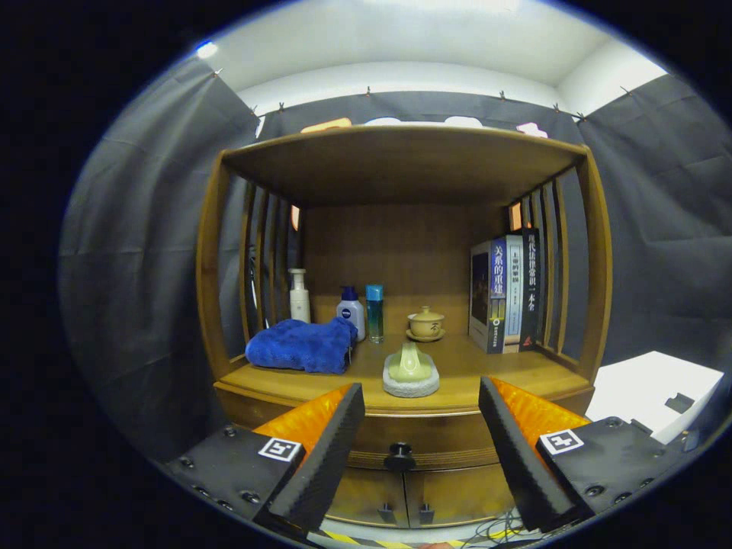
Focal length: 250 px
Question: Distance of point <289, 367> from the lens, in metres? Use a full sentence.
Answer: The range from the camera to point <289, 367> is 0.371 m.

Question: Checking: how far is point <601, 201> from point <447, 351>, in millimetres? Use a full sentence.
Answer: The Euclidean distance from point <601, 201> to point <447, 351> measures 425 mm.

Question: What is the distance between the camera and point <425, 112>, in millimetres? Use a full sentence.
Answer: The depth of point <425, 112> is 986 mm.

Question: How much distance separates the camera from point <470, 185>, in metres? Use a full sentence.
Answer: The distance between the lens and point <470, 185> is 0.454 m.

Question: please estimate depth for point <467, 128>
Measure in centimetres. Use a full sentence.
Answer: From where the picture was taken, point <467, 128> is about 24.9 cm away.

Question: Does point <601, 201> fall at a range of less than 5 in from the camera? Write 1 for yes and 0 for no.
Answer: 0

